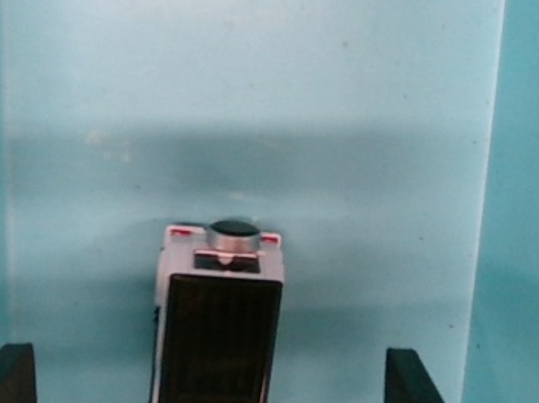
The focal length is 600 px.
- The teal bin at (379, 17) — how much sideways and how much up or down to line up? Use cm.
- Right by 6.7 cm, then up by 10.5 cm.
